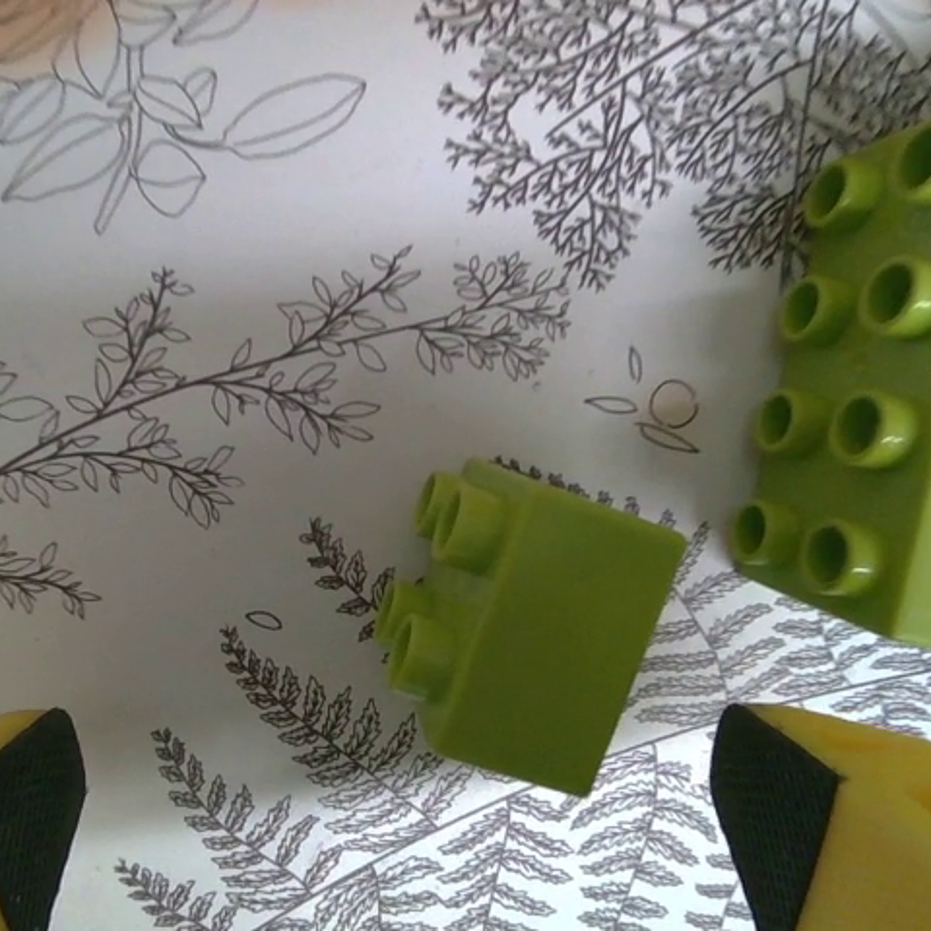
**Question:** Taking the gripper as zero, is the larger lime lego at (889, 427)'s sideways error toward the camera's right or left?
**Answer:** right

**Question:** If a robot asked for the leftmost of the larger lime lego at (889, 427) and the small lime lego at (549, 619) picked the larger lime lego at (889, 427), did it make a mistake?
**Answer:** yes

